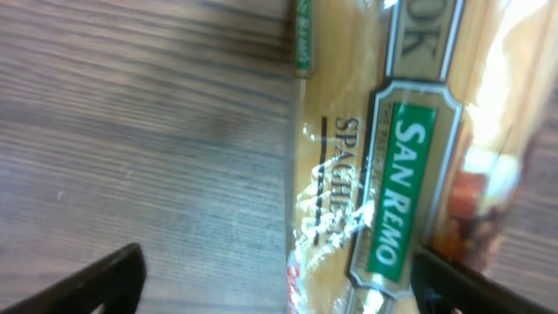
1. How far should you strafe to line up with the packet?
right by 4.2 centimeters
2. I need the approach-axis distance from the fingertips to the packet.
~0.9 centimeters
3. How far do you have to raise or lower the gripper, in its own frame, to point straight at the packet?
up by 6.0 centimeters
